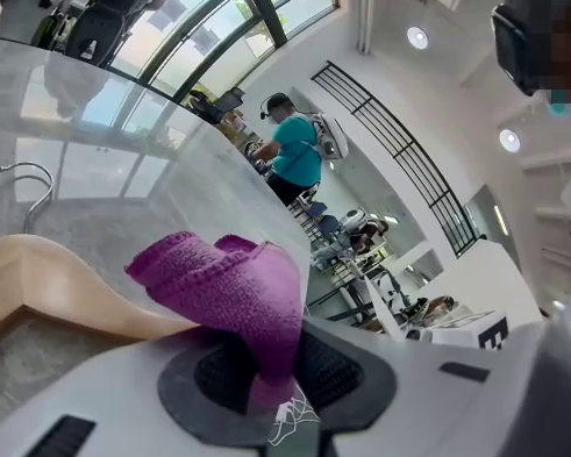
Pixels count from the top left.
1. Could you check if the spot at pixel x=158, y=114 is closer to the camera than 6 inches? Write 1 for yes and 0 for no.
0
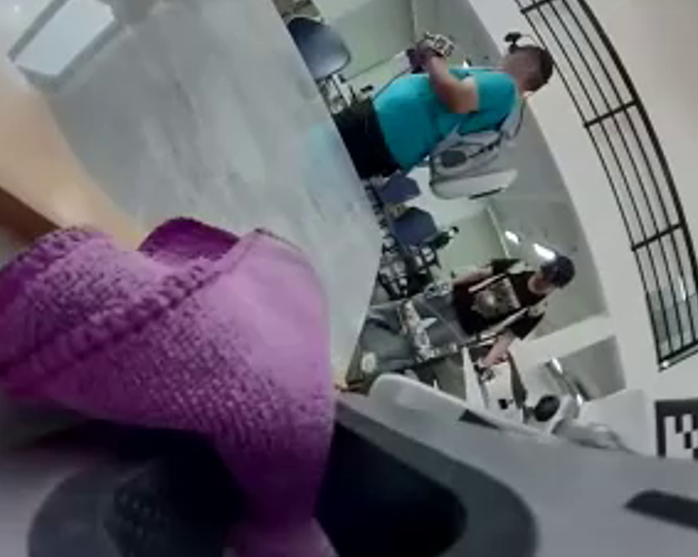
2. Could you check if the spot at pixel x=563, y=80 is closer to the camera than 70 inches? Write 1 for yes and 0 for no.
0
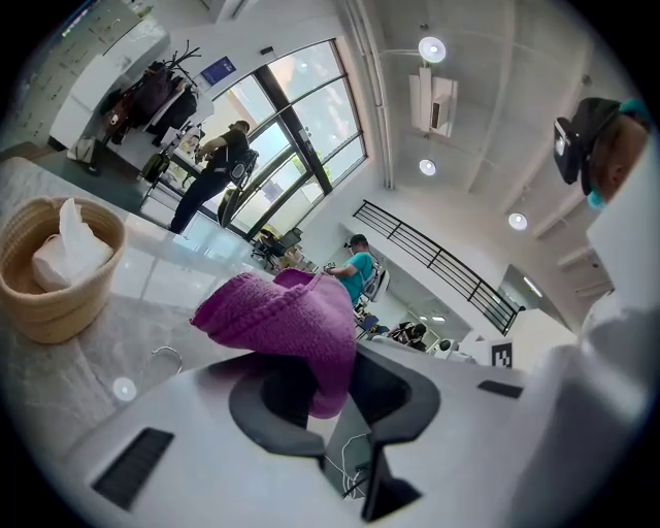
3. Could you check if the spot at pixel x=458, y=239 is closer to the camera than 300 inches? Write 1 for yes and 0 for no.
1
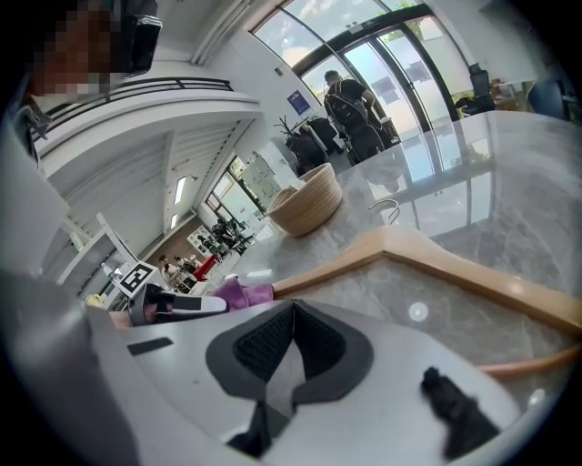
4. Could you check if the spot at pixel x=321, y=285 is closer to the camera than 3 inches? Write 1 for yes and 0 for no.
0
